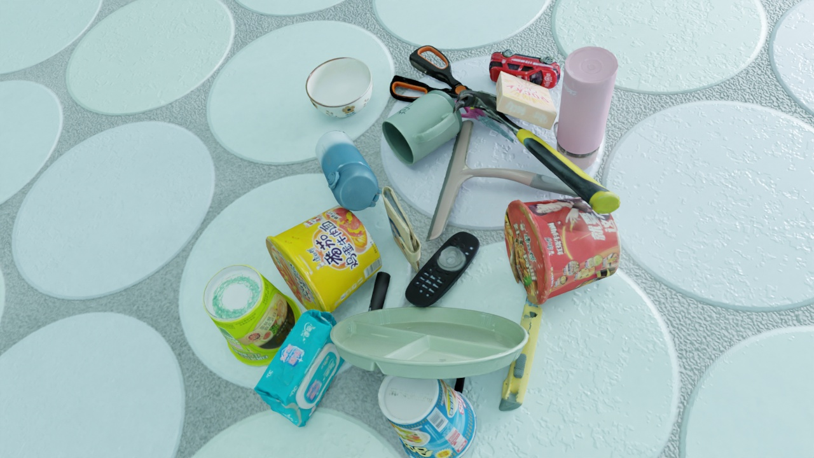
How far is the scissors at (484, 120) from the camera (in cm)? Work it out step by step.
Opposite edges: (458, 109), (510, 133)
Actual size across the view ≈ 9.1 cm
Size in the image = √((510 - 458)² + (133 - 109)²) = 57 px
Focal length ≈ 580 px
Distance = focal length · actual size / size in the image = 580 · 9.1 / 57 = 92.6 cm
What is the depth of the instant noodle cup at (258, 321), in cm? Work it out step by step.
Opposite edges: (208, 281), (282, 344)
Actual size across the view ≈ 12.8 cm
Size in the image = √((282 - 208)² + (344 - 281)²) = 97 px
Distance = focal length · actual size / size in the image = 580 · 12.8 / 97 = 76.5 cm
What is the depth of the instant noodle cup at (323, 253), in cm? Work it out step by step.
Opposite edges: (286, 283), (368, 233)
Actual size across the view ≈ 13.2 cm
Size in the image = √((368 - 286)² + (283 - 233)²) = 96 px
Distance = focal length · actual size / size in the image = 580 · 13.2 / 96 = 79.8 cm
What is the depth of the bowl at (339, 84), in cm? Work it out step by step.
Opposite edges: (305, 87), (372, 87)
Actual size across the view ≈ 11.5 cm
Size in the image = 372 - 305 = 67 px
Distance = focal length · actual size / size in the image = 580 · 11.5 / 67 = 99.6 cm
